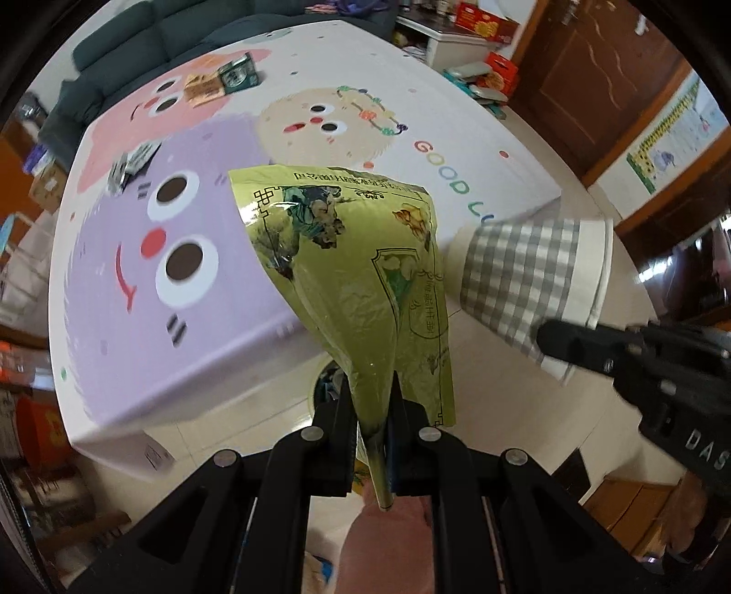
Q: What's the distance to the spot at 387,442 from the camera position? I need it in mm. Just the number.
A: 84
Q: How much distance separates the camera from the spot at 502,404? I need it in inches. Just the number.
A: 33.2
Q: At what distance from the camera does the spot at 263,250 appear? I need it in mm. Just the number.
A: 92
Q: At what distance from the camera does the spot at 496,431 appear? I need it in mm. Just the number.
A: 818
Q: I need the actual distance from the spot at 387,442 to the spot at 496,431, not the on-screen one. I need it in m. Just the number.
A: 0.935
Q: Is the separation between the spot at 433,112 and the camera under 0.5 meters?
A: Yes.
